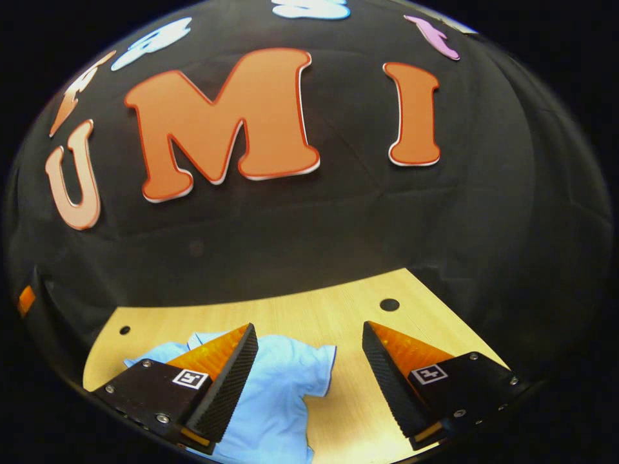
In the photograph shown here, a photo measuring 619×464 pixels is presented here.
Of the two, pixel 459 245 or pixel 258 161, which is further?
pixel 459 245

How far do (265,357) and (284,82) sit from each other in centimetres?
59.9

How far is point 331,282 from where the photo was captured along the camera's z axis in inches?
22.39

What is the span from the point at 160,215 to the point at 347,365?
518 millimetres

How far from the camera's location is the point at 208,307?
53.0cm

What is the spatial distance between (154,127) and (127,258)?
1.310ft

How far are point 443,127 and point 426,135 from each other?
72mm

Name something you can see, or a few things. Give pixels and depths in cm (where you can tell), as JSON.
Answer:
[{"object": "shirt", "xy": [276, 393]}, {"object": "wooden table", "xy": [302, 309], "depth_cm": 49.7}]

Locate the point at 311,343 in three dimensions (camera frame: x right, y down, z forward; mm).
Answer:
(6, 268, 381)

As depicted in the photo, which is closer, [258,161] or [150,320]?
[258,161]

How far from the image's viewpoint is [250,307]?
1.727 ft

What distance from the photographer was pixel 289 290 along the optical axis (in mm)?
554

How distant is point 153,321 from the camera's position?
1.468ft

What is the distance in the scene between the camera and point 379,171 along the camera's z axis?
0.412 metres

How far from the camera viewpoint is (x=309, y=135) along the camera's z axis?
1.118 ft

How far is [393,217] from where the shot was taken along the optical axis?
491 mm

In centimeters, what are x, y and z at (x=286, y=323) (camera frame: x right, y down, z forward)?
(-5.4, 25.1, 45.4)

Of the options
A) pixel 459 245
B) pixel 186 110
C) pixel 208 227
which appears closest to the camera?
pixel 186 110
